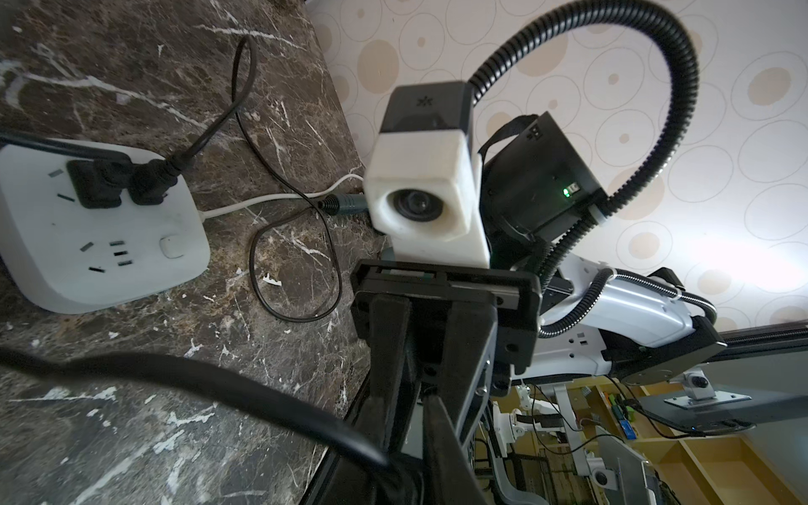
the power strip at pixel (131, 272) horizontal side vs hand:
Left
